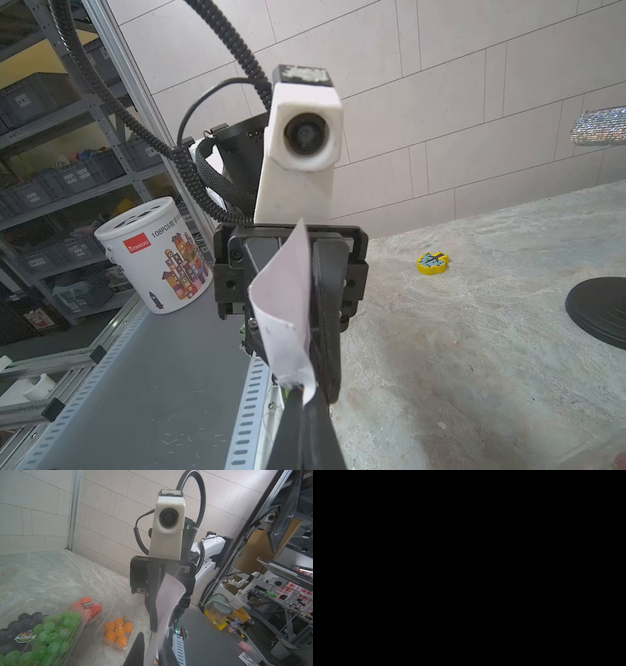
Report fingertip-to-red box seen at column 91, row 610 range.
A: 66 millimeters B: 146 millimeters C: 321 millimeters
C

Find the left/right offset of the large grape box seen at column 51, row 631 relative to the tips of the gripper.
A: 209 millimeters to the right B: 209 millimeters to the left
B

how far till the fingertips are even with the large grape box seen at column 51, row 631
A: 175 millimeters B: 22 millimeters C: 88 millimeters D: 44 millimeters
C

